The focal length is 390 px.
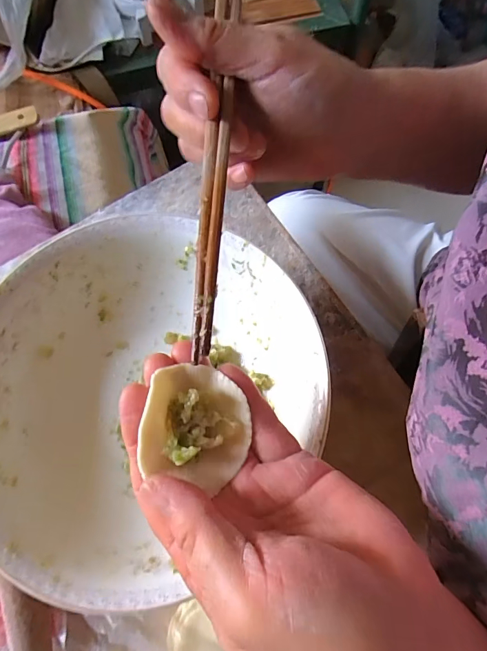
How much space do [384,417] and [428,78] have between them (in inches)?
8.41

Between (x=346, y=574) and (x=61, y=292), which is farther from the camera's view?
(x=61, y=292)

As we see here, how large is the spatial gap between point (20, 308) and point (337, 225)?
32.1 centimetres

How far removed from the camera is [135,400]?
0.552ft

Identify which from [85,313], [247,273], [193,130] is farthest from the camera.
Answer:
[85,313]

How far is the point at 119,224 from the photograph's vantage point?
26.2 cm

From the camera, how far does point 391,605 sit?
13.0 centimetres

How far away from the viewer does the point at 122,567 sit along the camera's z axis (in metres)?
0.214

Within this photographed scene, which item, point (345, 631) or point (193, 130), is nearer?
point (345, 631)

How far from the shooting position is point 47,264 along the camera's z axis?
26.4 centimetres

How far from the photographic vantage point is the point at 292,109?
19.2 centimetres

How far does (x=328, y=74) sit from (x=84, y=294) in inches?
8.27

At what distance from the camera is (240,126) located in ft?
0.615

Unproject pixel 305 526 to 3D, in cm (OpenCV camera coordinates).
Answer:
(2.5, 8.2, 16.1)

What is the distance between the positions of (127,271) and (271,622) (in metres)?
0.234

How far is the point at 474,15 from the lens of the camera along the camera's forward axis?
1.080m

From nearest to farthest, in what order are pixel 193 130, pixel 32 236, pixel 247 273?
pixel 193 130
pixel 247 273
pixel 32 236

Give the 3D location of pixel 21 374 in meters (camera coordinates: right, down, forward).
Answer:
(-0.152, 0.033, 0.270)

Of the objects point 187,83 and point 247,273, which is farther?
point 247,273

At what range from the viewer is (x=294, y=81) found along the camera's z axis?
0.597 feet

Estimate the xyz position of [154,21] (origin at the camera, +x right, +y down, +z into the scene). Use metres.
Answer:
(-0.039, -0.135, 0.173)

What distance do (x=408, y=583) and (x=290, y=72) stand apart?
216 millimetres

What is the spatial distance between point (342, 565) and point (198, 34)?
0.725ft
